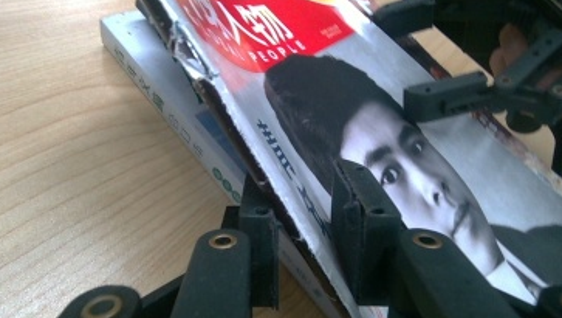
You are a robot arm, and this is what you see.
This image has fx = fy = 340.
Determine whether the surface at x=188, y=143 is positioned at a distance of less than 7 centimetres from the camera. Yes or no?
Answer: No.
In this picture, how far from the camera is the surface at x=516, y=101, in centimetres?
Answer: Around 17 centimetres.
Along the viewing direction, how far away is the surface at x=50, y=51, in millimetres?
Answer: Around 166 millimetres.
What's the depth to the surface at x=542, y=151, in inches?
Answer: Around 13 inches.
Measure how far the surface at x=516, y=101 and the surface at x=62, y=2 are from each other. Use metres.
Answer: Around 0.25 metres.
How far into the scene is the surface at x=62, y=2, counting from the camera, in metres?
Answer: Around 0.19 metres.
